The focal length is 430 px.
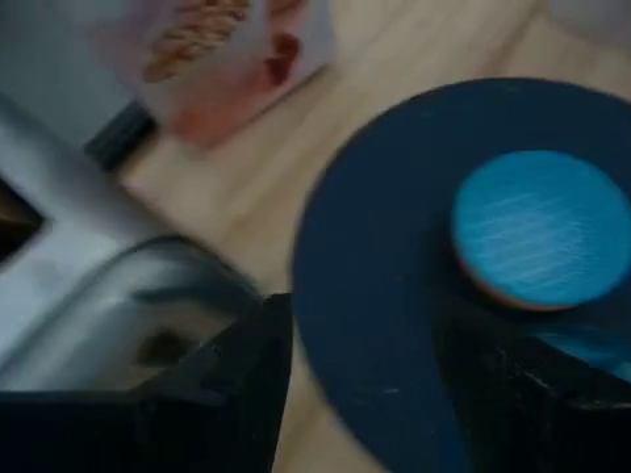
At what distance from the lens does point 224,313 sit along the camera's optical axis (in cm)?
25.8

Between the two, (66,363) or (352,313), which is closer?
(66,363)

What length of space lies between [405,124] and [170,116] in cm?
22.0

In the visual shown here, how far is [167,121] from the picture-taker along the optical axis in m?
0.393

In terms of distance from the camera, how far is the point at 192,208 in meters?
0.410

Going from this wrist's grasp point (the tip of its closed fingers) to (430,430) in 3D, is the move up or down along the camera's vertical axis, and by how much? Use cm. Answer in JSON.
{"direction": "down", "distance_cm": 11.9}

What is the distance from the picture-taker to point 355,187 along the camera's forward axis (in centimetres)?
39.2

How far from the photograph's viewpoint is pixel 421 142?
40.1 centimetres

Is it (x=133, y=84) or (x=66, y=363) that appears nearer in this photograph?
(x=66, y=363)

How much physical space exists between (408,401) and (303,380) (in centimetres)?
8.1

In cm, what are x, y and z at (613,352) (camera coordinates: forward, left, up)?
(29.9, -21.6, -8.5)

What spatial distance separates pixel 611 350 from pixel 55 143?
387 millimetres

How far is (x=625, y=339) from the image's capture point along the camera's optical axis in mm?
303

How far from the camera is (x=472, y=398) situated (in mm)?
81

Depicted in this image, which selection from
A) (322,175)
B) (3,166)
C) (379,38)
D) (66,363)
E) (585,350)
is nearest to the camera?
(66,363)

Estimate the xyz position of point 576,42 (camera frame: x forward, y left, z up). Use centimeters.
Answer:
(42.6, -26.7, 19.9)

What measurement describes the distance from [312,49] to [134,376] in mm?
376

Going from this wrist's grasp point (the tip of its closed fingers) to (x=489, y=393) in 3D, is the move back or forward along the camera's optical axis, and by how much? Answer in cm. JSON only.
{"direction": "back", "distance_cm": 3.5}

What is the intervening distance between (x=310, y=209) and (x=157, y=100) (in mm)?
162

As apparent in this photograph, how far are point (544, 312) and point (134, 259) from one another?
0.288m

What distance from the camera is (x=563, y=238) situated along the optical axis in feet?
0.939

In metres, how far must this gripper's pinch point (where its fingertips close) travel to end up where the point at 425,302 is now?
0.244

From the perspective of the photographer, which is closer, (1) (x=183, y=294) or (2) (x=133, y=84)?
(1) (x=183, y=294)

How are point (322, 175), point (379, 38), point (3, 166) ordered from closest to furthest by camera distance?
point (3, 166) → point (322, 175) → point (379, 38)

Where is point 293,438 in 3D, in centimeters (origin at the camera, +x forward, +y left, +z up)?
(31.5, 1.6, -15.0)

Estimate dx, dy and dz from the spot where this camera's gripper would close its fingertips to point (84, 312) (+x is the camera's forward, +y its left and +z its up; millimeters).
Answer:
(66, 107, -11)

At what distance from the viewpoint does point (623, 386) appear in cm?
6.2
